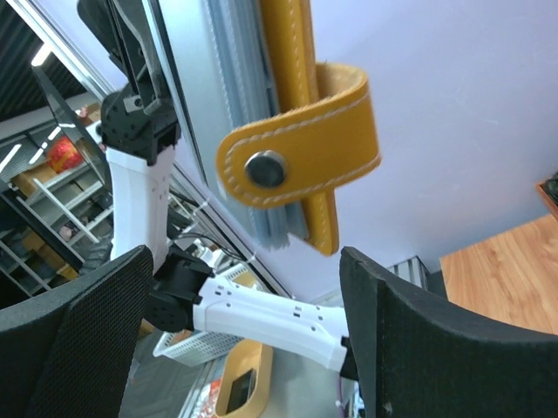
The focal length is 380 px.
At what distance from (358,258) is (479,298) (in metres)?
0.540

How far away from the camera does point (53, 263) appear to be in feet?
13.632

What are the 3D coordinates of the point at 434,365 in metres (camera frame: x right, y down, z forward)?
(0.029, 0.029, 0.071)

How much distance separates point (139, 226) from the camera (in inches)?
16.41

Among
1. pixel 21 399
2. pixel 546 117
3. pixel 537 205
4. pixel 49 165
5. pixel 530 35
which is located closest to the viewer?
pixel 21 399

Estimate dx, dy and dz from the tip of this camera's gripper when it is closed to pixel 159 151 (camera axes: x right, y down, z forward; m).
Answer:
(-0.110, -0.077, 0.231)

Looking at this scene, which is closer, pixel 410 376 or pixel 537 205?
pixel 410 376

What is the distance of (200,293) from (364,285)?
393 millimetres

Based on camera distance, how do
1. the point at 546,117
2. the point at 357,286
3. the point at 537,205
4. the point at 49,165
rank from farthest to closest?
1. the point at 49,165
2. the point at 537,205
3. the point at 546,117
4. the point at 357,286

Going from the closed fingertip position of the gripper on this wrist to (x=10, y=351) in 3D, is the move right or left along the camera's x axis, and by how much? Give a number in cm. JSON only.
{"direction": "left", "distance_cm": 3.4}

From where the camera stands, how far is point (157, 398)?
107.25 inches

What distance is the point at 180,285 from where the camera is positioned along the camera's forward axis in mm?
479

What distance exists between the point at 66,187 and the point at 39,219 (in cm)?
44.2

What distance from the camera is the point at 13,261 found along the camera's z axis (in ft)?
12.908

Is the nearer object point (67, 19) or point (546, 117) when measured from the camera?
point (546, 117)

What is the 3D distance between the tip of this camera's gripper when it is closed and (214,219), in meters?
0.646

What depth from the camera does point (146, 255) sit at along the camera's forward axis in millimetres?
141

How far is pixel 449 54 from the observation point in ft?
1.879

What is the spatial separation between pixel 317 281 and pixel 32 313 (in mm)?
781

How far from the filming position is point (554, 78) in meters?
0.559

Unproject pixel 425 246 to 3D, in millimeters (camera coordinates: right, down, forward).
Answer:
(281, 71, 737)

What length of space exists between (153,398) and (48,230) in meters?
2.272

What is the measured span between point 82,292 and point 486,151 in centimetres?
67.2

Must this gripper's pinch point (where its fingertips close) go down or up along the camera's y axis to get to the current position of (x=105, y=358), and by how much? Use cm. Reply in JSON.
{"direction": "down", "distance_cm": 2.4}

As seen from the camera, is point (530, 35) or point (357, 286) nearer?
point (357, 286)

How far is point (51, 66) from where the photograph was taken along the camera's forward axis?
376.1 centimetres

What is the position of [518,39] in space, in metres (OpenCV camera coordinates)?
(0.341, -0.242, 0.546)
